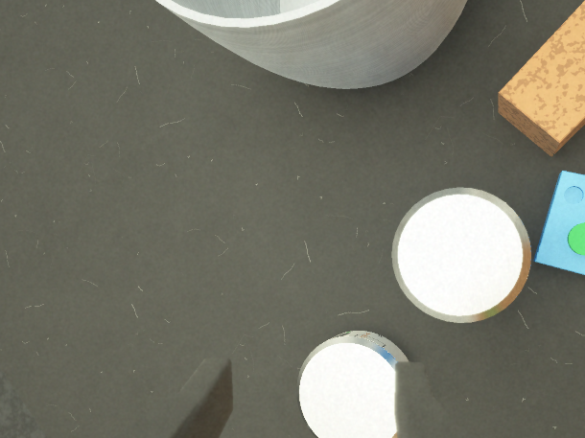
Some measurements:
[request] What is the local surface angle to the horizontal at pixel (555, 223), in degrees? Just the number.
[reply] 0
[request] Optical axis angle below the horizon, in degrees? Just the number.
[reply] 66
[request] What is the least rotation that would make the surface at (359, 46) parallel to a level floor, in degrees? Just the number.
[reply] 87
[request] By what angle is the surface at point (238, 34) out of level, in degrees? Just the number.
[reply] 90
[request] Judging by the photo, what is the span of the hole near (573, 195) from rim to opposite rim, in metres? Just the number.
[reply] 0.01
